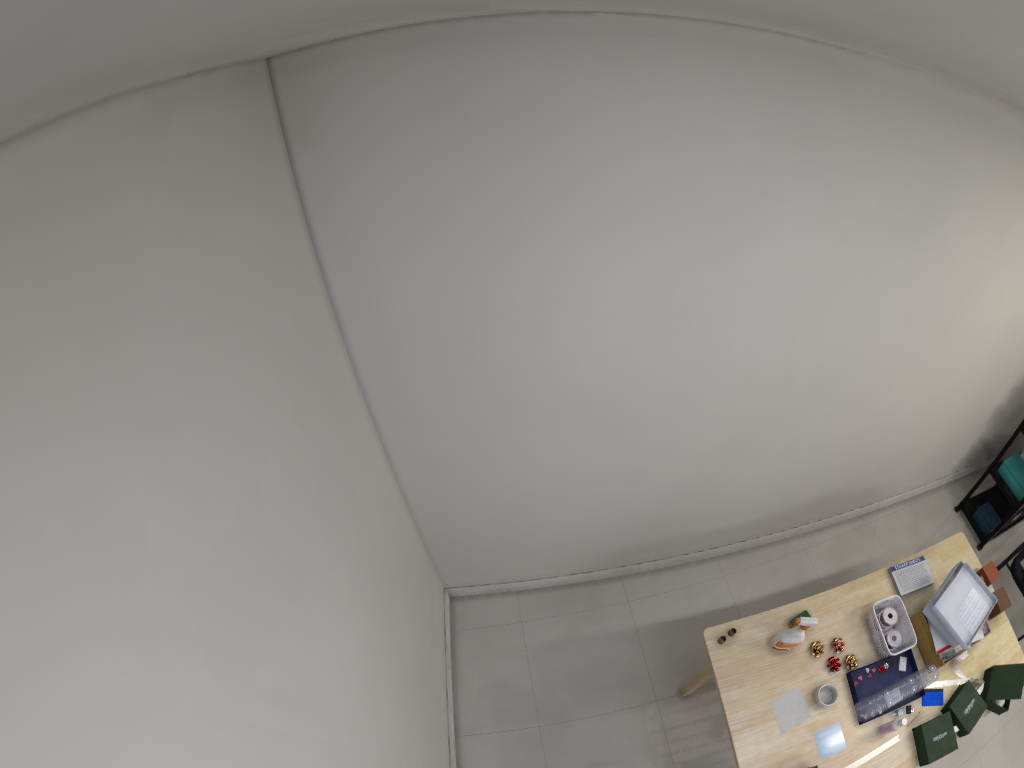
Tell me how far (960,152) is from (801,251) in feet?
2.708

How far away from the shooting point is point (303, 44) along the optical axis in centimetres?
72.7

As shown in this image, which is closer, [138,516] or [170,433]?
[138,516]

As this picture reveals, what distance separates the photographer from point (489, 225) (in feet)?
3.819

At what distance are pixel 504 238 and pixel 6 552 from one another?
1.176 meters

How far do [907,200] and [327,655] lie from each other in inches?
84.64

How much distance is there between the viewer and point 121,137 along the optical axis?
41.0cm

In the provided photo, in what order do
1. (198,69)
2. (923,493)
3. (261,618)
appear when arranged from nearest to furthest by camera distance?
(198,69) → (261,618) → (923,493)

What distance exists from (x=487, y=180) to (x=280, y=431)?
74.4 centimetres

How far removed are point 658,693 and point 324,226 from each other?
2479 mm

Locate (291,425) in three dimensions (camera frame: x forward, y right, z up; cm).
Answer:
(93.6, -46.8, -8.8)

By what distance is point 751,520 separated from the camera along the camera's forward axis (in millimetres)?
2336

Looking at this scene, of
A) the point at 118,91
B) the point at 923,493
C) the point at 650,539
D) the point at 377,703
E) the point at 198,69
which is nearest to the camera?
the point at 118,91

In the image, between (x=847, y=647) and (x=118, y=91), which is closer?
(x=118, y=91)

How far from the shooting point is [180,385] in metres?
0.564

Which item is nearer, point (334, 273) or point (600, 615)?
point (334, 273)

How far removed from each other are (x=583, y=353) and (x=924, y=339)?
64.29 inches

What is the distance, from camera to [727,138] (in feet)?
3.395

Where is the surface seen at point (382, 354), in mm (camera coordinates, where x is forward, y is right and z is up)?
(1397, -389, 89)

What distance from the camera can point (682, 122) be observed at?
3.306 feet

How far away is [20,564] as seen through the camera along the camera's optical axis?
0.243m

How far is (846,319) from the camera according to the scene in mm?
1461

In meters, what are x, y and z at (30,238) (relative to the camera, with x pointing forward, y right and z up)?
(0.285, -0.481, 0.145)
